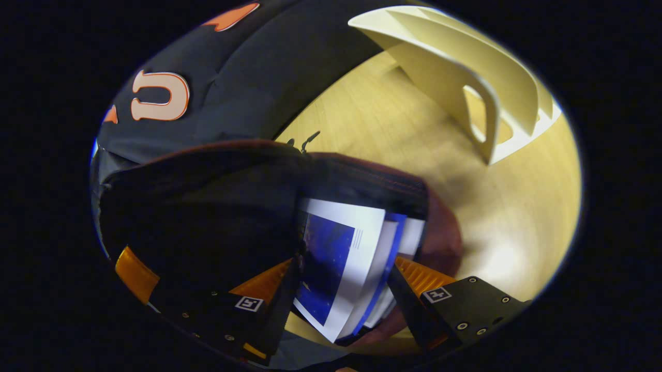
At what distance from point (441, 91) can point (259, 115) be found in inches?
18.47

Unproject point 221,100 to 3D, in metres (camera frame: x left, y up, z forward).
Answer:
(0.299, 0.276, 0.308)

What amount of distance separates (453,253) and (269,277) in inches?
7.56

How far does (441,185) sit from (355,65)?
44.4cm

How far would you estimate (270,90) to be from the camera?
0.338 m

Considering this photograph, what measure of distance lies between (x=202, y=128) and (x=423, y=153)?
60.1cm

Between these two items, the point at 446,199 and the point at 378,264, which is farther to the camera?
the point at 446,199

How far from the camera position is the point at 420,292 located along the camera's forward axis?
0.067m

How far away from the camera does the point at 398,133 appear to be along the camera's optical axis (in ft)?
0.757

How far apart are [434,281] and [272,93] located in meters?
0.505

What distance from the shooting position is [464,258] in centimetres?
13.1

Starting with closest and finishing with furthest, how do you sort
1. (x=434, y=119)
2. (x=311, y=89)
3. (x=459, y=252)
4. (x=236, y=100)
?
(x=459, y=252)
(x=434, y=119)
(x=236, y=100)
(x=311, y=89)

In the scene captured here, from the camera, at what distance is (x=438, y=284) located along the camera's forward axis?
0.230 feet

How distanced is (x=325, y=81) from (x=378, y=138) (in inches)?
11.58

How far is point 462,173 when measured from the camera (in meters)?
0.155

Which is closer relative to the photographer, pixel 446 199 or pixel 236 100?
pixel 446 199

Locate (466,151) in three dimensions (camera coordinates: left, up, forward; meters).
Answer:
(-0.170, 0.056, 0.153)

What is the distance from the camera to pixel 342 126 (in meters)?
0.325

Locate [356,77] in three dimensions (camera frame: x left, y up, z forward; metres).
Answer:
(-0.066, 0.342, 0.343)

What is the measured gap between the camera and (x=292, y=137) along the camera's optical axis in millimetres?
468

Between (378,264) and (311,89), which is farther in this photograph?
(311,89)

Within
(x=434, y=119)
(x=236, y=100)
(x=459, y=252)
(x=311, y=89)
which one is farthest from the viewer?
(x=311, y=89)

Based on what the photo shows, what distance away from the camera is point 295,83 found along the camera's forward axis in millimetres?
343
